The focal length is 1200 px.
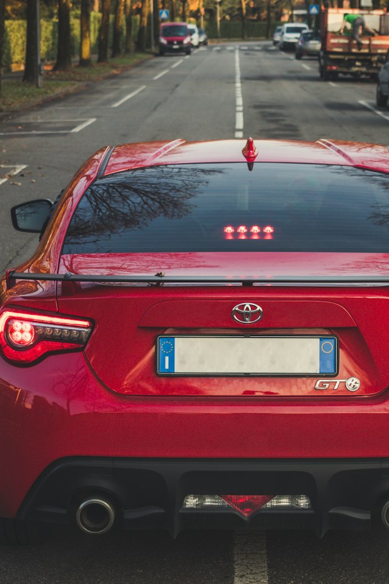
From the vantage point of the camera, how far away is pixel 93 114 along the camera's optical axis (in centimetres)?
2692

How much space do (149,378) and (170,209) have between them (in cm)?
85

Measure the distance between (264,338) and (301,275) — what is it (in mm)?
231

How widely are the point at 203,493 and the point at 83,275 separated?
0.78 meters

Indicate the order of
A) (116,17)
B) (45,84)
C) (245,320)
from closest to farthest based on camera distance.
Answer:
(245,320) < (45,84) < (116,17)

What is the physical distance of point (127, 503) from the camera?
3.84 metres

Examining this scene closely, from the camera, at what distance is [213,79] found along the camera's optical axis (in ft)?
142

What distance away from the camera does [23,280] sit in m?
4.08

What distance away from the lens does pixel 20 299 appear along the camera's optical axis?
390 centimetres

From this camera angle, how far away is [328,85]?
39525 mm

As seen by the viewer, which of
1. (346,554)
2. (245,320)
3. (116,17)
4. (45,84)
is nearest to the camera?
(245,320)

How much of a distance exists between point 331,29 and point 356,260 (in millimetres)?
39233

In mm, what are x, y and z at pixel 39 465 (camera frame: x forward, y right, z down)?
(3852, -495, 553)

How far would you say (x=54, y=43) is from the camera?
54.7 m

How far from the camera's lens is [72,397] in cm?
375

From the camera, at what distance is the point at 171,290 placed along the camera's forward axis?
3.74 meters

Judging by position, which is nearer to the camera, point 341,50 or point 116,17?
point 341,50

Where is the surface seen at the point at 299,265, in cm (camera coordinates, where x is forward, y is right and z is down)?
(386, 34, -9)

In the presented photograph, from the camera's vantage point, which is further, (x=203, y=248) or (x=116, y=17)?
(x=116, y=17)

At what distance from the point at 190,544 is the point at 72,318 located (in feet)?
3.84

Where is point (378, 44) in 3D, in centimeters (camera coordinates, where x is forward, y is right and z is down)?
(4158, 640, -865)

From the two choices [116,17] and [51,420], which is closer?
[51,420]

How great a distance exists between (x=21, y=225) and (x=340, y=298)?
230cm
